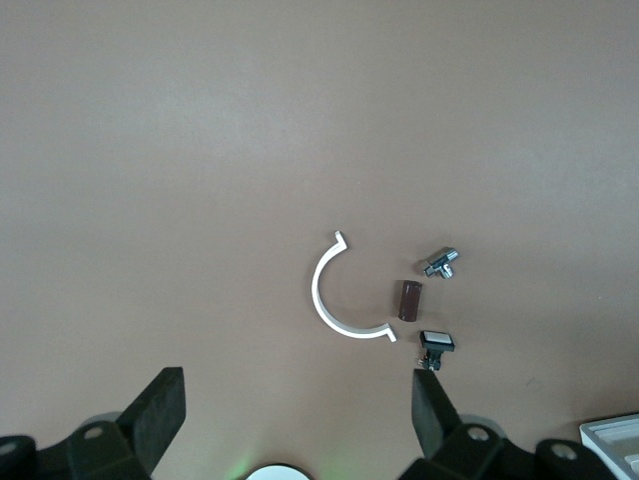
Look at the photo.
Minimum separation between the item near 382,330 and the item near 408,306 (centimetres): 1.9
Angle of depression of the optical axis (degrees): 80
